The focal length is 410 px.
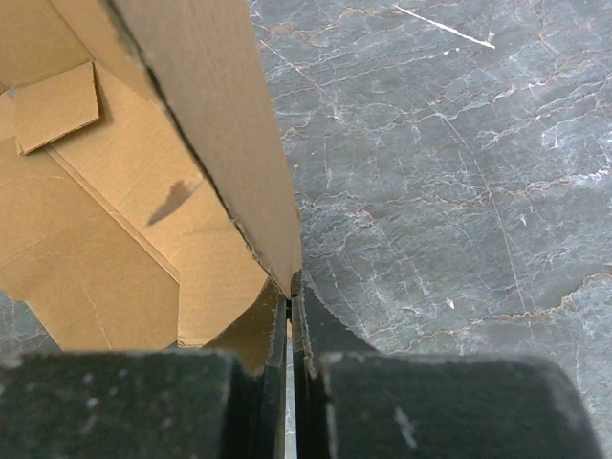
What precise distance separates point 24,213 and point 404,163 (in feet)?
0.702

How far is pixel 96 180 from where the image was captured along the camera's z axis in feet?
0.764

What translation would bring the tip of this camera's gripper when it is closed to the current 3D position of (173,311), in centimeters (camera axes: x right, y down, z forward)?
(-5.8, 2.2, 4.9)

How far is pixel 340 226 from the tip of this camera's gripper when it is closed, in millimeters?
76

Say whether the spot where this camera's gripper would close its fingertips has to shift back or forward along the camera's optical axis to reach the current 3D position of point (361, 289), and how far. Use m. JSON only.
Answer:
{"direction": "forward", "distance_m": 0.057}

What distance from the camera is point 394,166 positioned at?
0.227 metres

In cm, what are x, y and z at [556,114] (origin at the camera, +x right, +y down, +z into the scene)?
(13.6, -6.3, 22.7)

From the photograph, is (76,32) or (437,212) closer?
(437,212)

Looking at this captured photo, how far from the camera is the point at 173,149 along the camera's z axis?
0.769ft

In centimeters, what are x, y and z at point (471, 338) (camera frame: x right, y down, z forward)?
(7.7, 5.1, 19.2)

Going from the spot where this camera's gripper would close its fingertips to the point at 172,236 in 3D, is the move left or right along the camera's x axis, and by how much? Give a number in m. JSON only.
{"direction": "left", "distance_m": 0.064}

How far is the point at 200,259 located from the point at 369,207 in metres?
0.091

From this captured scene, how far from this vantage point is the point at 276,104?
25.1 centimetres

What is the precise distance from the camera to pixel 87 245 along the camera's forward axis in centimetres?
21.6

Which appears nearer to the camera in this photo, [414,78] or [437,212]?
[437,212]

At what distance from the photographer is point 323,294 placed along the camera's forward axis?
0.207 meters

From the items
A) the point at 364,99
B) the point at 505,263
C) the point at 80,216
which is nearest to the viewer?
the point at 505,263

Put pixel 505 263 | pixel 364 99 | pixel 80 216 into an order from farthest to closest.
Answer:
1. pixel 364 99
2. pixel 80 216
3. pixel 505 263

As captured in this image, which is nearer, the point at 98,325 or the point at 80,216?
the point at 98,325

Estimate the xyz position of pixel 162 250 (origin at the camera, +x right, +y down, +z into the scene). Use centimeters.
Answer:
(-7.5, 1.1, 21.3)

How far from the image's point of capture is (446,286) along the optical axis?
202mm

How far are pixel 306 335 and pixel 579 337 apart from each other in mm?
161

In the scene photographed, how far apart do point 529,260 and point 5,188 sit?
0.289 m

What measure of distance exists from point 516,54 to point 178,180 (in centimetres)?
20.8

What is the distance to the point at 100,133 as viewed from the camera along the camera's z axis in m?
0.243

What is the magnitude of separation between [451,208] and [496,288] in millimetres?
45

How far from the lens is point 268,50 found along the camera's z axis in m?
0.266
